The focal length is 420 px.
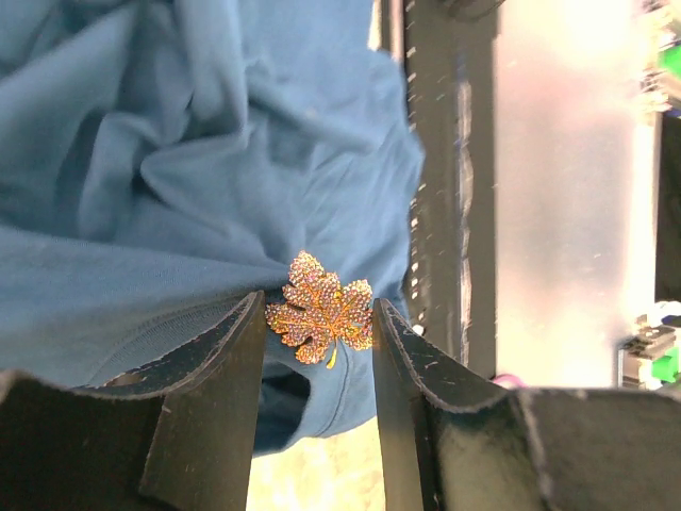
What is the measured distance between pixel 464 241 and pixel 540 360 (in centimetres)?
20.3

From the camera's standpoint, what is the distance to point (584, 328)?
55.6 centimetres

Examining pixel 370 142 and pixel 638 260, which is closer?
pixel 370 142

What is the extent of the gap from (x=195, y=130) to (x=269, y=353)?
12.1 centimetres

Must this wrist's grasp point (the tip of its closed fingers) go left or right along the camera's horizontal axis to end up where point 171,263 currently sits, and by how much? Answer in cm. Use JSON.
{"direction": "left", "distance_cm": 5.3}

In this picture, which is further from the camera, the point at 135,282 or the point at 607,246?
the point at 607,246

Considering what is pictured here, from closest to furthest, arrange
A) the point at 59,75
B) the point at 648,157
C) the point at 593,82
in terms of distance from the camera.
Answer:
the point at 59,75 < the point at 593,82 < the point at 648,157

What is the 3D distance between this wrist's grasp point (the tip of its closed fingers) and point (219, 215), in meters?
0.093

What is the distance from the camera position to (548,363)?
501mm

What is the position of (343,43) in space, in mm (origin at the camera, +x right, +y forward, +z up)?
(3, 296, 154)

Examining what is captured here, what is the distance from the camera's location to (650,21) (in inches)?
24.59

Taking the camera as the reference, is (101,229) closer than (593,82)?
Yes

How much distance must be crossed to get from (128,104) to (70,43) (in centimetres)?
3.1

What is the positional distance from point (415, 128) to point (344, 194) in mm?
97

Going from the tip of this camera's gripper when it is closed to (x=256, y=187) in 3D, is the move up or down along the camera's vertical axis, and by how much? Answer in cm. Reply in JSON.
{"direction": "up", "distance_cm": 5.6}

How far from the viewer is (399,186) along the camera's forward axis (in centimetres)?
34.3

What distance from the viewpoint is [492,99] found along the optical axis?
0.409 meters

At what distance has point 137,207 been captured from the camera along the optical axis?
20.4 cm

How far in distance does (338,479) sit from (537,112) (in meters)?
0.424

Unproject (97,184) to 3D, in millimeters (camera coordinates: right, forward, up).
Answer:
(-113, 193, 34)

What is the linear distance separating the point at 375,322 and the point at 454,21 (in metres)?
0.351

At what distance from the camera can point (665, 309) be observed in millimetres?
780

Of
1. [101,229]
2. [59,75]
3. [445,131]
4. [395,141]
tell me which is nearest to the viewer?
[59,75]

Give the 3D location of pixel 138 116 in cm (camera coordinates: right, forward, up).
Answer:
(-9.4, 19.3, 6.6)

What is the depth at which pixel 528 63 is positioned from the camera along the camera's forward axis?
0.443 m

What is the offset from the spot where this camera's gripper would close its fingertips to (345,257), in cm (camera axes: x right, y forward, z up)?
(1.1, 16.8, 1.9)

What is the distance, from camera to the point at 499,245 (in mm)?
430
